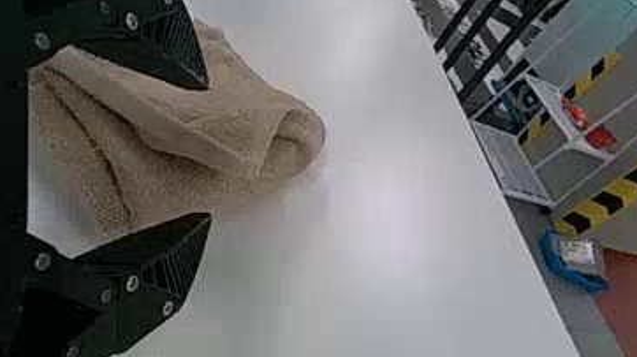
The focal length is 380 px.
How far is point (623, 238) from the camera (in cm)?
217.7
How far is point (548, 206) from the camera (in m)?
2.177
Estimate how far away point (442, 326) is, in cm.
30.7
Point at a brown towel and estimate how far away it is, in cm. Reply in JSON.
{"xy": [134, 155], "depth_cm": 24.4}
